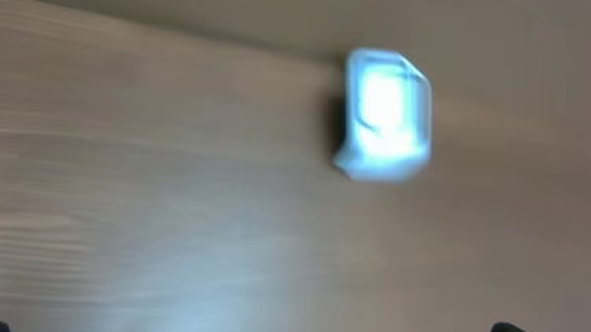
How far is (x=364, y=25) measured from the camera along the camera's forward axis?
0.591 metres

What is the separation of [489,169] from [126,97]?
0.510 m

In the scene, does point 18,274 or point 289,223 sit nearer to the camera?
point 18,274

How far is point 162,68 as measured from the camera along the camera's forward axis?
53.3 centimetres

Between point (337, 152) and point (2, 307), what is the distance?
16.05 inches

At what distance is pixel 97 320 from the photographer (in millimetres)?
395

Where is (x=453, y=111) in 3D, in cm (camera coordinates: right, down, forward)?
(23.0, -8.0, 70.1)

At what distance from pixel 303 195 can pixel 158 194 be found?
172 millimetres

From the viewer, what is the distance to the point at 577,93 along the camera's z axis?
0.744 metres

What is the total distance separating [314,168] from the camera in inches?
22.15

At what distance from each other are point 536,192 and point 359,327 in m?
0.371

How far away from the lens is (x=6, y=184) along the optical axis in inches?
16.11

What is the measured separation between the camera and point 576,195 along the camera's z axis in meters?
0.734

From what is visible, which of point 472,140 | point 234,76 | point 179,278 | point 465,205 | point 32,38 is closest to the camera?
point 179,278

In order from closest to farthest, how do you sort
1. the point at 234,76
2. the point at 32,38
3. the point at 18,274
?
the point at 18,274 < the point at 32,38 < the point at 234,76

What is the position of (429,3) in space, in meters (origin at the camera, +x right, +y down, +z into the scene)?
(0.157, -0.192, 0.565)

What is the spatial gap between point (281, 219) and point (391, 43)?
0.939 ft

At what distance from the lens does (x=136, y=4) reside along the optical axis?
0.538 metres

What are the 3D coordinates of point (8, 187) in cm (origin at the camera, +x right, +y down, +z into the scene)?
(-28.0, 2.0, 40.9)

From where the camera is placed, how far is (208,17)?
563 mm

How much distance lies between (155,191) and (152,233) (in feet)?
0.152

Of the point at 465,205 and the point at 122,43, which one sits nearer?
the point at 122,43

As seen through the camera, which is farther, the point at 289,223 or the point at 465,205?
the point at 465,205
